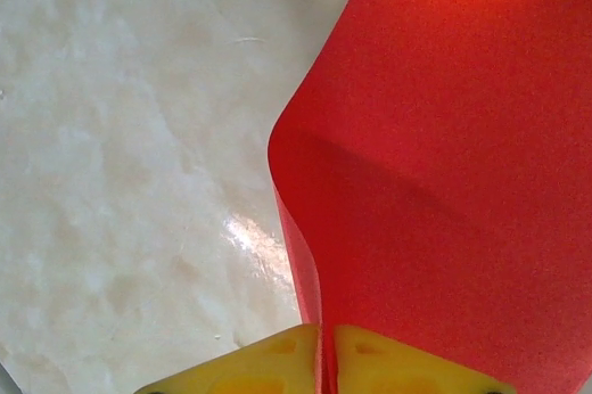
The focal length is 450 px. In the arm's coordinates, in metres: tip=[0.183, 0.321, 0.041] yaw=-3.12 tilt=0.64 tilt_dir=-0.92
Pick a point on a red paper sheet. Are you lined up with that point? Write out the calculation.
Red paper sheet: pixel (479, 145)
Spot straight below the gripper: (371, 314)
Error right in the picture ≈ 0.029 m
Error up in the picture ≈ 0.044 m
Picture right, in the arm's axes = (cos(yaw), sin(yaw)) = (cos(-3.12), sin(-3.12)) = (-1.000, -0.022)
Picture up, in the arm's axes = (-sin(yaw), cos(yaw)) = (0.022, -1.000)
Move = error right × picture right + error up × picture up = 0.029 × (-1.000, -0.022) + 0.044 × (0.022, -1.000) = (-0.028, -0.045) m
Target = tip + move = (0.183, 0.321) + (-0.028, -0.045) = (0.155, 0.276) m
Distance to move = √((-0.028)² + (-0.045)²) = 0.053 m
Lined up (within 0.02 m)? 0.053 ≥ 0.02, so no
